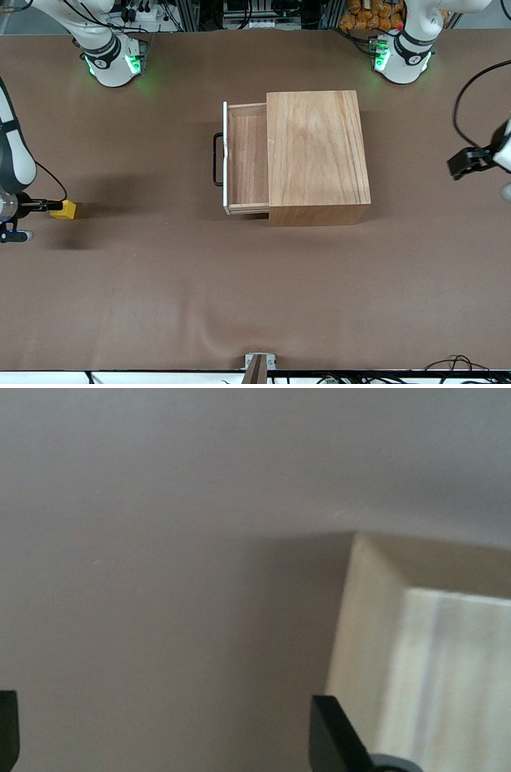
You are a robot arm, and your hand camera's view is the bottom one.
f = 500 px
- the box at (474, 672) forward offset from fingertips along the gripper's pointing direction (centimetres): 22
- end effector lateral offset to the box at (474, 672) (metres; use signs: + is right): 0.23
